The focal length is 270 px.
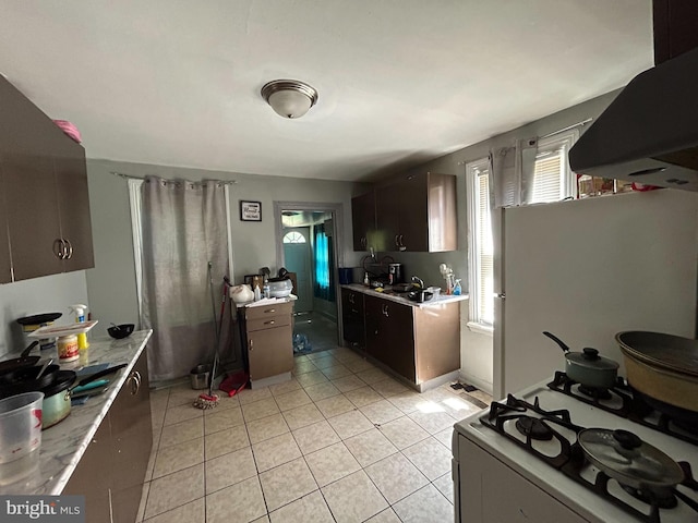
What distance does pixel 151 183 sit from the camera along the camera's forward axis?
9.12 ft

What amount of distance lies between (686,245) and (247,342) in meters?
3.05

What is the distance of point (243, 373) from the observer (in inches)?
121

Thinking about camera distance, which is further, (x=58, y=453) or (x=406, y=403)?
(x=406, y=403)

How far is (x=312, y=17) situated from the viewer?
1.06 m

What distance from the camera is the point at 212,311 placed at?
3.12 meters

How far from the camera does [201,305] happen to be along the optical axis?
3.06 meters

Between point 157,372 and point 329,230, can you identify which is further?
point 329,230

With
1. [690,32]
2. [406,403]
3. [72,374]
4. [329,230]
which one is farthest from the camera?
[329,230]

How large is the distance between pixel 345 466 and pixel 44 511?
4.91ft

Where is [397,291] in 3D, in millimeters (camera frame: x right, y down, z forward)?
(569, 351, 3127)

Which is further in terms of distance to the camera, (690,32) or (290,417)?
(290,417)

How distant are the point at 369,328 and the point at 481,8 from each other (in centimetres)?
289

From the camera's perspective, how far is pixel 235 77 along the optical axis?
4.62 feet

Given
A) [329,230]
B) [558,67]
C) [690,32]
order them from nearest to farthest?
[690,32] → [558,67] → [329,230]

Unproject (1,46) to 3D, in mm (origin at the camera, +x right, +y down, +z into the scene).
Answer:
(-1473, -913, 1132)

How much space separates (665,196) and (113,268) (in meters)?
4.01

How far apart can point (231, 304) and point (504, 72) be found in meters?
3.18

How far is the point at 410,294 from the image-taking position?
107 inches

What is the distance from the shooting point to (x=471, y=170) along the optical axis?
2.63 m

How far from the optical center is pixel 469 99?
1.74 metres

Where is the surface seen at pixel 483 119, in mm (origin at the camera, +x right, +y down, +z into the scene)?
(1031, -1089, 2043)

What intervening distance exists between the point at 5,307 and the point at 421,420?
2833 mm
